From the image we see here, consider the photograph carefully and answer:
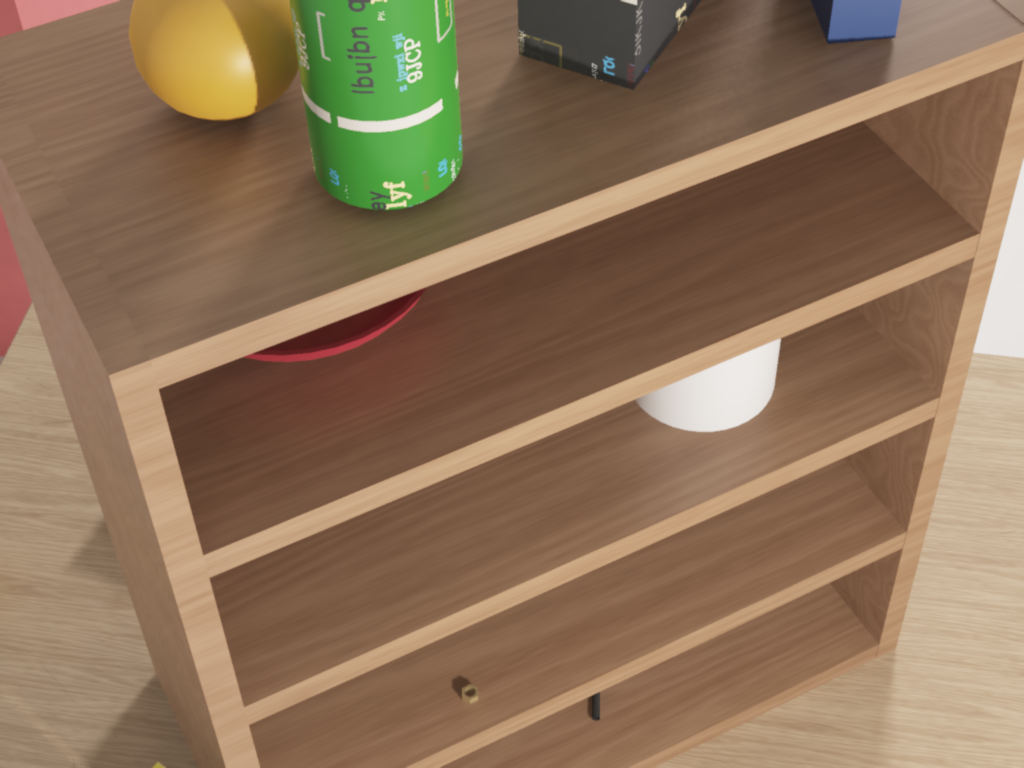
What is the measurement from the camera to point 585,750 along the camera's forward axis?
116.7 cm

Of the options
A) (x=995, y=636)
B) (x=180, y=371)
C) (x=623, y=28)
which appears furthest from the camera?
(x=995, y=636)

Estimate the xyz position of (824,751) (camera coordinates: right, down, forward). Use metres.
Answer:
(0.216, 0.254, 1.182)

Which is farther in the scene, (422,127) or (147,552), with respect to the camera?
(147,552)

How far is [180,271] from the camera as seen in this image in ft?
2.37

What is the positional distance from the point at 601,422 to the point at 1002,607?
41.8 cm

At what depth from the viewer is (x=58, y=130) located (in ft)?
2.58

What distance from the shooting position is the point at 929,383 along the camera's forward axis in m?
1.02

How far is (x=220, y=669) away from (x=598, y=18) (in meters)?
0.37

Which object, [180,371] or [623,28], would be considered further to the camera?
[623,28]

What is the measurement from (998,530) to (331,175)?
0.75 meters

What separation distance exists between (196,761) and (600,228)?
0.50 meters

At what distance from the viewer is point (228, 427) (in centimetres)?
84.0

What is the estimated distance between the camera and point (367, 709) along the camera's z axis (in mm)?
1039

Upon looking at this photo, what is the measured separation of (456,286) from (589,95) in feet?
0.49

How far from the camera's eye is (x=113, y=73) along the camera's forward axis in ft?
2.67

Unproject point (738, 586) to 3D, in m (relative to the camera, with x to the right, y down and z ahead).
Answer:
(0.145, 0.130, 1.093)

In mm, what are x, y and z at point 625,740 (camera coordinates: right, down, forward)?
(78, 244, 1171)

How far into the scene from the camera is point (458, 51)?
0.82m

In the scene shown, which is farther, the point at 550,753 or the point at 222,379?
the point at 550,753

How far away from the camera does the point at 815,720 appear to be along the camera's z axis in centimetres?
119.8

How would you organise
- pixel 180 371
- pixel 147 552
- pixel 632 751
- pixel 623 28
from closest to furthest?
pixel 180 371 → pixel 623 28 → pixel 147 552 → pixel 632 751

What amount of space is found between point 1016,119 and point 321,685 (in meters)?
0.46
